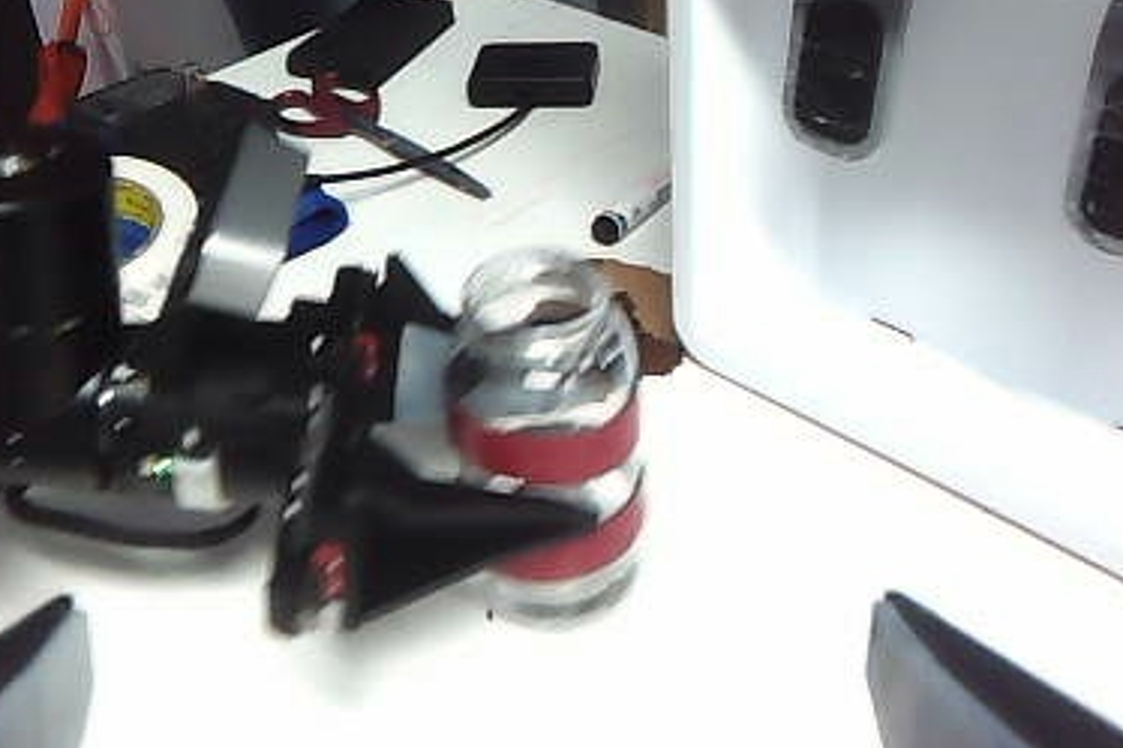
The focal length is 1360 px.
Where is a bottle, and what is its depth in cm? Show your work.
Position in the image: (544, 370)
Edge pixels: (453, 439), (633, 431)
Apparent size = √((633 - 453)² + (439 - 431)²) = 180 px
True size ≈ 5.5 cm
Distance = focal length × true size / apparent size = 1360 × 5.5 / 180 = 41.6 cm
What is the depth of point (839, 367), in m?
0.553
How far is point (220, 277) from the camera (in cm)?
39.4
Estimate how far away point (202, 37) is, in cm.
200.6
